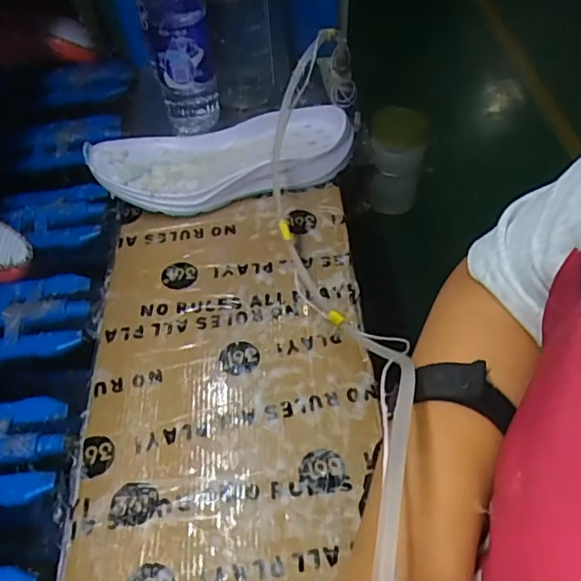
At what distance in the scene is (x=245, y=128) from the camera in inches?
24.36

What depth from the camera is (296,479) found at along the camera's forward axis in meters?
0.411

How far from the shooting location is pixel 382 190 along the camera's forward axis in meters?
0.788

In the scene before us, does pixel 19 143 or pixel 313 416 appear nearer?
pixel 313 416

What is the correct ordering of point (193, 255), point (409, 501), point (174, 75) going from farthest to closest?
point (174, 75)
point (193, 255)
point (409, 501)

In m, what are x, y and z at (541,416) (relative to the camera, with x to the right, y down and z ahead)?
(0.088, 0.044, 0.196)

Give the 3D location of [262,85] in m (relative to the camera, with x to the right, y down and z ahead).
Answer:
(-0.035, -0.252, 0.688)

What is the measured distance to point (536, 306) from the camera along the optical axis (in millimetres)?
270

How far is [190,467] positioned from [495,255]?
10.48 inches

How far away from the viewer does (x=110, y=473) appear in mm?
418

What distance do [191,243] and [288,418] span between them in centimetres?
21.3

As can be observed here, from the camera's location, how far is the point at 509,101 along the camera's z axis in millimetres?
2607

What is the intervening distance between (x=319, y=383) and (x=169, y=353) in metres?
0.132

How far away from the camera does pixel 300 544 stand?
383mm

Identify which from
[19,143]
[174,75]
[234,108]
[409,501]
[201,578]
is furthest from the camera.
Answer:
[19,143]

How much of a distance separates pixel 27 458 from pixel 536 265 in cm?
42.1

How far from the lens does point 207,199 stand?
573mm

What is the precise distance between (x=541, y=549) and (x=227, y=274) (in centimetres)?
39.5

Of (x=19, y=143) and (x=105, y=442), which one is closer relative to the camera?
(x=105, y=442)

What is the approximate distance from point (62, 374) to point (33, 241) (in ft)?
0.680

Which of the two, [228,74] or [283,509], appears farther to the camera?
[228,74]

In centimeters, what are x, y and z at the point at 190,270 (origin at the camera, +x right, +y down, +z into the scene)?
(-9.7, -1.9, 53.8)

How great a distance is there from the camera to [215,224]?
571 mm
